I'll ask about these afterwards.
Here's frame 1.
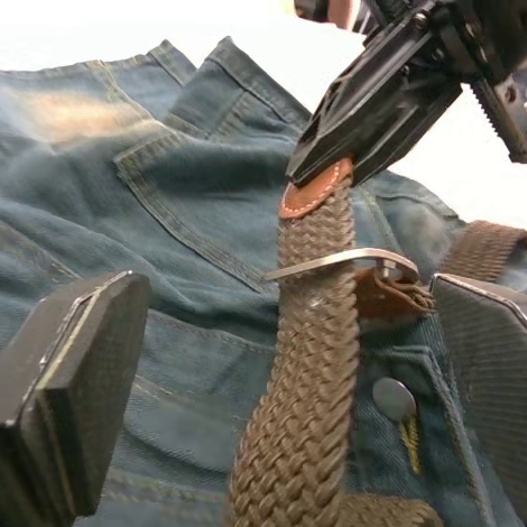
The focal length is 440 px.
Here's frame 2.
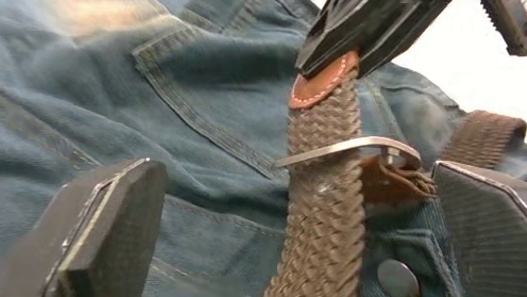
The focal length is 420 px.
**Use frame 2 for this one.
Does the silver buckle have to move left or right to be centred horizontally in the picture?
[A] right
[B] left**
B

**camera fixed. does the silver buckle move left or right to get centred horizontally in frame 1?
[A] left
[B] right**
A

